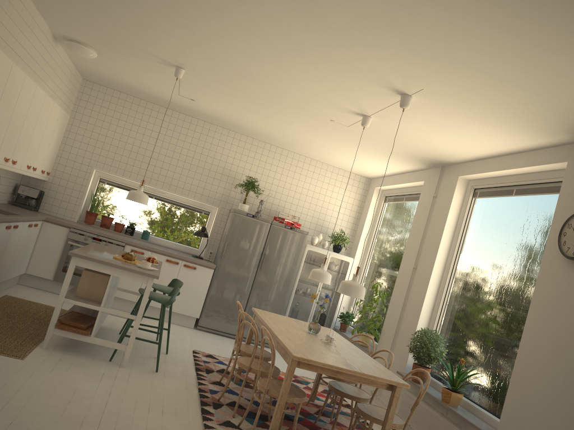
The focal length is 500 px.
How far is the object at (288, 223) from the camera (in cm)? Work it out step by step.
Edges: (273, 218), (300, 227)
True size ≈ 42.4 cm
Apparent size = √((300 − 273)² + (227 − 218)²) = 28 px
Distance from the camera = focal length × true size ÷ apparent size = 500 × 42.4 ÷ 28 = 757.1 cm
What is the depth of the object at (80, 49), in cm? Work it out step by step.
Edges: (63, 42), (97, 56)
True size ≈ 39.6 cm
Apparent size = √((97 − 63)² + (56 − 42)²) = 37 px
Distance from the camera = focal length × true size ÷ apparent size = 500 × 39.6 ÷ 37 = 535.1 cm
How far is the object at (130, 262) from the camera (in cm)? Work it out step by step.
Edges: (112, 256), (141, 263)
True size ≈ 28.6 cm
Apparent size = √((141 − 112)² + (263 − 256)²) = 30 px
Distance from the camera = focal length × true size ÷ apparent size = 500 × 28.6 ÷ 30 = 476.7 cm
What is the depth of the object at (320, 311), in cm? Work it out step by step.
Edges: (327, 293), (313, 333)
True size ≈ 39.1 cm
Apparent size = √((327 − 313)² + (333 − 293)²) = 42 px
Distance from the camera = focal length × true size ÷ apparent size = 500 × 39.1 ÷ 42 = 465.5 cm
